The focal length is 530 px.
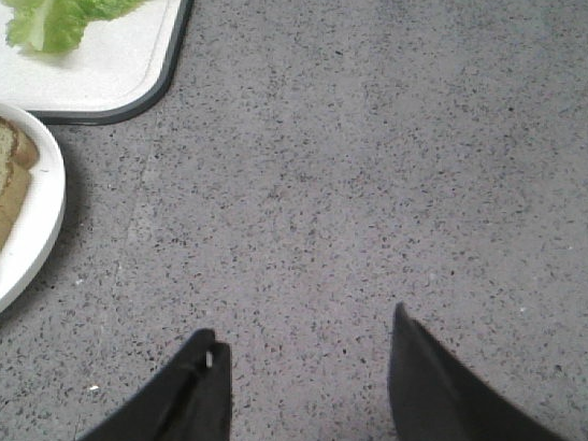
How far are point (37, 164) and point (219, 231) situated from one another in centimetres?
12.6

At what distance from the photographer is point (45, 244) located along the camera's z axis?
289mm

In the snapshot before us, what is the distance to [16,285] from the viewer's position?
276mm

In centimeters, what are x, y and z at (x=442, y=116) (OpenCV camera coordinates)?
(9.7, -6.8, 34.8)

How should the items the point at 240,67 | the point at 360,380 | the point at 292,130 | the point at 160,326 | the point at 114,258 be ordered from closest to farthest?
the point at 360,380
the point at 160,326
the point at 114,258
the point at 292,130
the point at 240,67

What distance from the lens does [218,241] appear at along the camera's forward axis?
1.004 ft

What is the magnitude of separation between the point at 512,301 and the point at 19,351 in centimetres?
25.7

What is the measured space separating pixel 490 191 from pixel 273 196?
12.9cm

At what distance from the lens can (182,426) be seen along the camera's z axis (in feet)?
0.262

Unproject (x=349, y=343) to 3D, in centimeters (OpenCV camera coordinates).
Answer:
(2.8, 6.3, 27.0)

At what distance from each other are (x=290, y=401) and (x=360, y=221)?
0.109 m

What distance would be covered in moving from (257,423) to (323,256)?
0.094m

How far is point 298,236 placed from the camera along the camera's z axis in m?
0.305

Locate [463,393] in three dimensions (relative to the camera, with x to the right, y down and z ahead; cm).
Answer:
(2.6, 2.7, 8.2)

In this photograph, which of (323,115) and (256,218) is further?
(323,115)

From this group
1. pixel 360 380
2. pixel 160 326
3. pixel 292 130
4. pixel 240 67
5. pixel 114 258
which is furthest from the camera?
pixel 240 67

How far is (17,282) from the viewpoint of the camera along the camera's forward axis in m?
0.276

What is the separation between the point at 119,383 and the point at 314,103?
21.2 cm

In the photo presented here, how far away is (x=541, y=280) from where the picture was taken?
0.283m

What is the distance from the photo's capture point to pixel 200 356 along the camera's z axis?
3.84 inches

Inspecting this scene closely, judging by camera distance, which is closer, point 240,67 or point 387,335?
point 387,335

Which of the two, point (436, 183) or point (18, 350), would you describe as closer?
point (18, 350)

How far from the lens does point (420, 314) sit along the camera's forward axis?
0.905 feet
